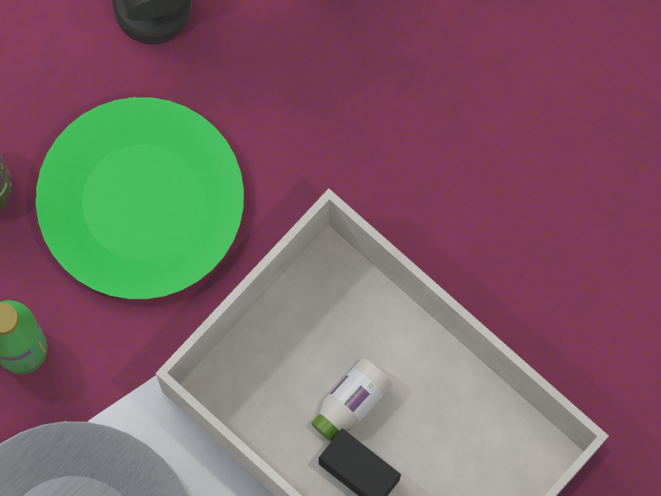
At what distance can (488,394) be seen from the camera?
8.623 ft

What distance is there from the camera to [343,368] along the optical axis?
8.639ft

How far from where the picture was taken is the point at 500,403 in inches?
103.40

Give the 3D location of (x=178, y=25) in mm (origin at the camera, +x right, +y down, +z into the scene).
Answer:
(-164, -240, 2686)

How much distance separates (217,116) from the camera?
2697 mm

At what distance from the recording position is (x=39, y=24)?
271.8cm

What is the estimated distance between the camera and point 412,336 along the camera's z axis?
264.1 cm

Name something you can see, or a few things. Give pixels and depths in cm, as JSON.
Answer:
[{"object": "bottle", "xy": [351, 399], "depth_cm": 258.3}, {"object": "box", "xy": [358, 466], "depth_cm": 255.5}]

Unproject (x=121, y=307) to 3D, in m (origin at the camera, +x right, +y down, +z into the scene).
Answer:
(-0.223, 0.064, 2.650)

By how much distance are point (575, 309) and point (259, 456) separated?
396 millimetres

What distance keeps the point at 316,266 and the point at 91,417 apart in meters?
0.288

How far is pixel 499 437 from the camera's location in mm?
2618

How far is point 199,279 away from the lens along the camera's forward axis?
8.639 feet

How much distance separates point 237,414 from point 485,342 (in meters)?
0.279

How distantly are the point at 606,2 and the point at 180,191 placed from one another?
0.511m
